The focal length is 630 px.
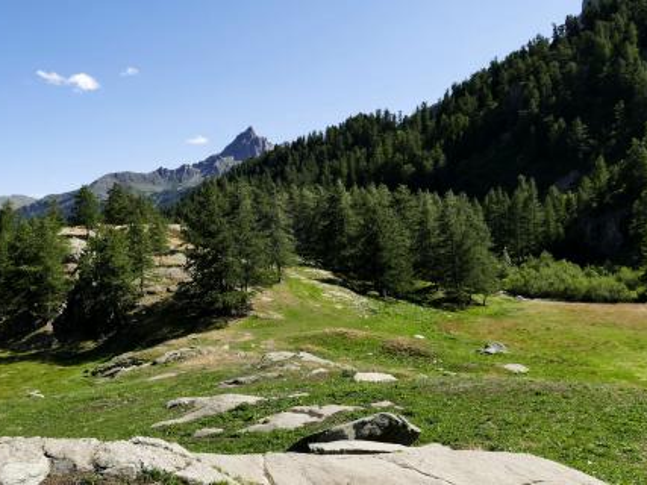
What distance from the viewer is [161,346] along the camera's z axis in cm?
6394

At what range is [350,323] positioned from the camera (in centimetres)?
7523

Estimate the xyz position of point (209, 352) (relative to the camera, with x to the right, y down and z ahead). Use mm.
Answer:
(-10626, 10265, 58183)

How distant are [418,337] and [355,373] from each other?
26396 millimetres

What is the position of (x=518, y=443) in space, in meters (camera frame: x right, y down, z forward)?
(6.74, 6.98, 22.52)

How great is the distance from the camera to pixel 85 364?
67.5 metres

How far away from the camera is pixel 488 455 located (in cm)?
1914

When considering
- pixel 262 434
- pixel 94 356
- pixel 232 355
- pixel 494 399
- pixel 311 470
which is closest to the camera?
pixel 311 470

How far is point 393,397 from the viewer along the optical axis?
3044cm

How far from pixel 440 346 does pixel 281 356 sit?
17113 mm

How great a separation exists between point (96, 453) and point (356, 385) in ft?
66.2

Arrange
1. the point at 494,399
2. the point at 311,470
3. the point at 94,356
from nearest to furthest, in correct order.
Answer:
the point at 311,470 → the point at 494,399 → the point at 94,356

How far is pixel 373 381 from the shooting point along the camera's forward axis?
125 feet

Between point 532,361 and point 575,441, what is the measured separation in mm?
34755

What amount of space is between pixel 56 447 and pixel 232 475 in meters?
4.83

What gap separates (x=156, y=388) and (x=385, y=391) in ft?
59.4

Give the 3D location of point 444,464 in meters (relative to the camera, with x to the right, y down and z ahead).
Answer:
(3.32, 6.15, 17.77)

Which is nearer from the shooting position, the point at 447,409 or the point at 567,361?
the point at 447,409

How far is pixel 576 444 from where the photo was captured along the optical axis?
2260 cm

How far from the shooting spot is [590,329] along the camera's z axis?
7889cm

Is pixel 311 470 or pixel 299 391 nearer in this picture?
pixel 311 470

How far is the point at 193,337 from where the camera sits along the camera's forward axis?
66.4 m

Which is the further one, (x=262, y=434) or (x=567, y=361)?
(x=567, y=361)
